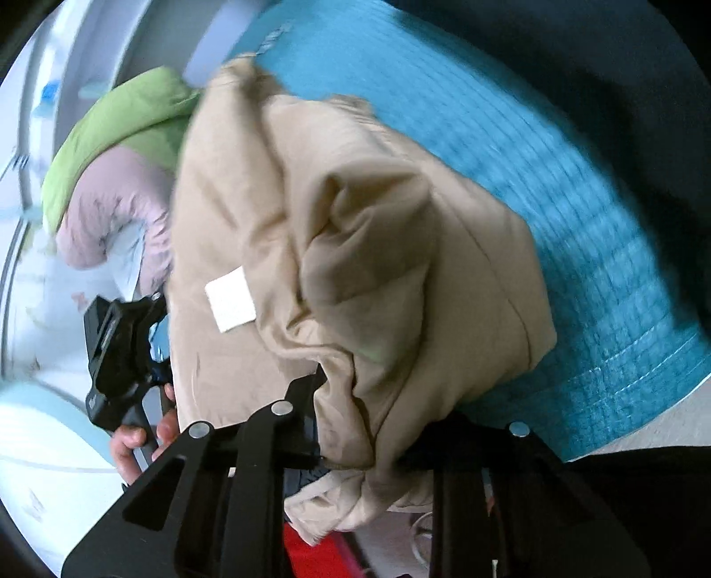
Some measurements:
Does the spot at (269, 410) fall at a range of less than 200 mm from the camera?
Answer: yes
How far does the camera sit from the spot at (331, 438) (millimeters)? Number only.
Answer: 70
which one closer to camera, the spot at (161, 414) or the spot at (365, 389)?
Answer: spot at (365, 389)
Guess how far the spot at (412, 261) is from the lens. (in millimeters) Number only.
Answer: 69
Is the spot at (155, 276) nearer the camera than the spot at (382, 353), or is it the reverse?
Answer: spot at (382, 353)
